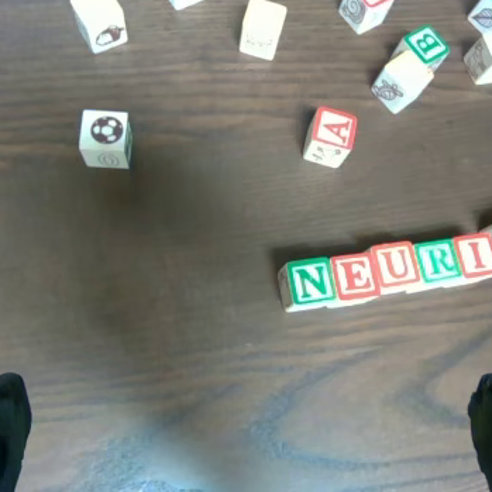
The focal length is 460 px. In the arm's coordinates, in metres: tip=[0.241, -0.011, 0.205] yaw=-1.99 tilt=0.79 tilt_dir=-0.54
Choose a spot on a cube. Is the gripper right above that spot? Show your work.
Cube: at (106, 133)
Where the gripper would land: (203, 396)
Gap right in the picture ≈ -0.073 m
Gap up in the picture ≈ 0.167 m
Picture right, in the arm's axes = (cos(yaw), sin(yaw)) = (cos(-1.99), sin(-1.99)) = (-0.407, -0.913)
Picture up, in the arm's axes = (-sin(yaw), cos(yaw)) = (0.913, -0.407)
Move = gap right * picture right + gap up * picture up = -0.073 * (-0.407, -0.913) + 0.167 * (0.913, -0.407) = (0.182, -0.001) m
Goal = tip + move = (0.241, -0.011) + (0.182, -0.001) = (0.423, -0.012) m
Length of the move = sqrt(0.182^2 + (-0.001)^2) = 0.182 m
Lined up (within 0.02 m)? 0.182 >= 0.02, so no
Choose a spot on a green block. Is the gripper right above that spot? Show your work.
Green block: at (437, 261)
Where the gripper would land: (203, 396)
Gap right in the picture ≈ 0.153 m
Gap up in the picture ≈ 0.088 m
Picture right, in the arm's axes = (cos(yaw), sin(yaw)) = (cos(-1.99), sin(-1.99)) = (-0.407, -0.913)
Picture up, in the arm's axes = (-sin(yaw), cos(yaw)) = (0.913, -0.407)
Move = gap right * picture right + gap up * picture up = 0.153 * (-0.407, -0.913) + 0.088 * (0.913, -0.407) = (0.018, -0.176) m
Goal = tip + move = (0.241, -0.011) + (0.018, -0.176) = (0.259, -0.187) m
Length of the move = sqrt(0.018^2 + (-0.176)^2) = 0.177 m
Lined up (within 0.02 m)? 0.177 >= 0.02, so no
